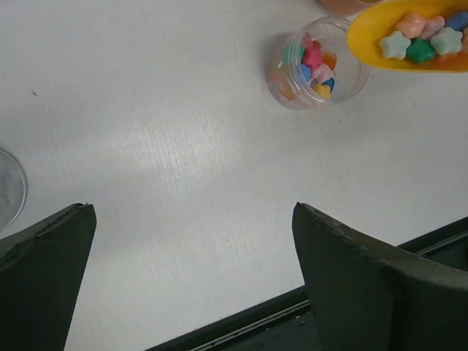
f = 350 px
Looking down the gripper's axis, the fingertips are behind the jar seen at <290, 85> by twenty-one centimetres.
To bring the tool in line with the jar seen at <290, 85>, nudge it right.
